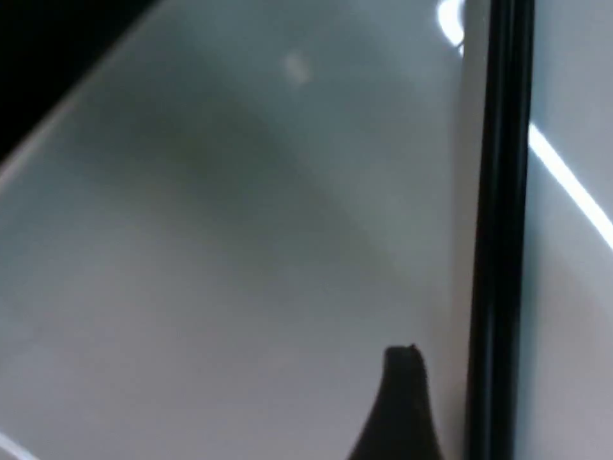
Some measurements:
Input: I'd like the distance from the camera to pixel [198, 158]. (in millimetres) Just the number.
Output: 147
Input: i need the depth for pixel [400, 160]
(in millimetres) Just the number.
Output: 144
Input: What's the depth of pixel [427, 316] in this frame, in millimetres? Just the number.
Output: 152
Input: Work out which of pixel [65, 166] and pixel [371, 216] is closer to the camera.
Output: pixel [371, 216]
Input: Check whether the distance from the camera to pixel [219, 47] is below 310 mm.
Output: Yes
